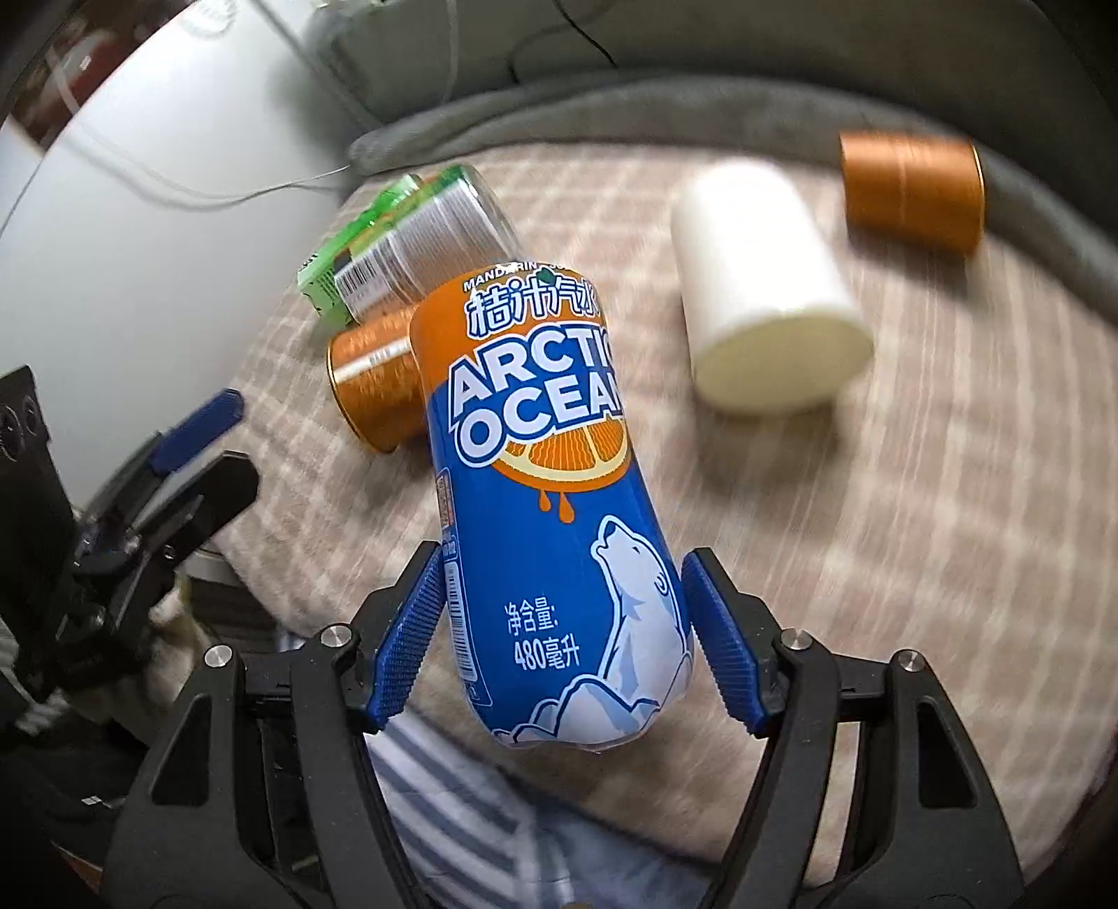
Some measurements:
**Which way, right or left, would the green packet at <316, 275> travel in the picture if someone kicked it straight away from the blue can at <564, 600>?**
left

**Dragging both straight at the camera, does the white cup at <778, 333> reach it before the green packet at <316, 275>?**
yes

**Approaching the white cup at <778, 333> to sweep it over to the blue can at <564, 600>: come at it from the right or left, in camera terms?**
right

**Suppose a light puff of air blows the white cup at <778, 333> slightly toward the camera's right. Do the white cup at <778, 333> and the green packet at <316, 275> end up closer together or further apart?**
further apart

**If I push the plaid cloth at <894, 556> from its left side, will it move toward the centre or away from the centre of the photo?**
away from the centre

